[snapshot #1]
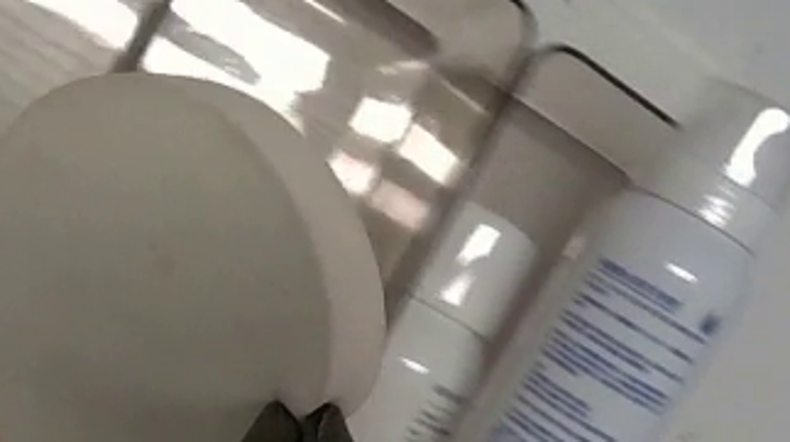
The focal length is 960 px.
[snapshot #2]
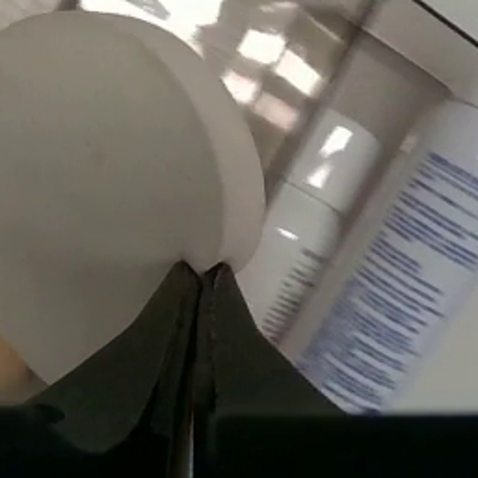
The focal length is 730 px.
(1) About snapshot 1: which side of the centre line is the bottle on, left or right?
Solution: right
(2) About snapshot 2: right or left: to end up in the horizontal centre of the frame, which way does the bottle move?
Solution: left
